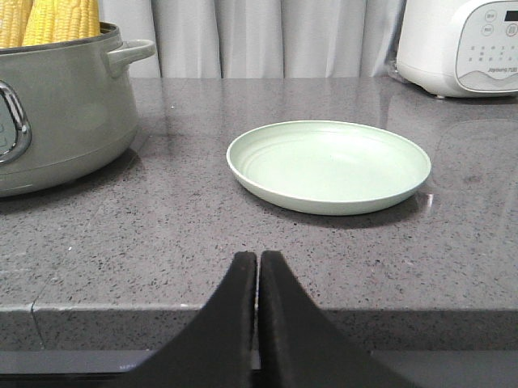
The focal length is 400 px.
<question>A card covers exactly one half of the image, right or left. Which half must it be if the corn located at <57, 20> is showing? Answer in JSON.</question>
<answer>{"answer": "right"}</answer>
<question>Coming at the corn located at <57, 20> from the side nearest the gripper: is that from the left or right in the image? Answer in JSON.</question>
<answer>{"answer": "right"}</answer>
